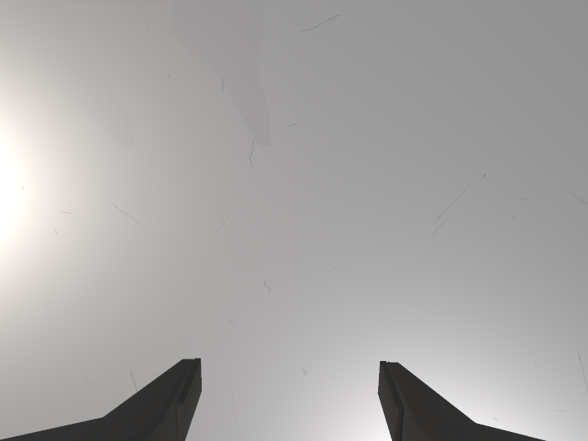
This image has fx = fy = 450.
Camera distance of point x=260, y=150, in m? The depth is 0.17 m.
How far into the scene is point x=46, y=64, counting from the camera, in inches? 7 in.
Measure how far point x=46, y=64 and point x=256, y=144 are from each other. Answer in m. roughly 0.08 m
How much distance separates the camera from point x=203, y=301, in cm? I'd say 17 cm.
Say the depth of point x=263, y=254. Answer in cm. The camera is 17 cm from point x=263, y=254.
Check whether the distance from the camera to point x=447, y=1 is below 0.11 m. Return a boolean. False
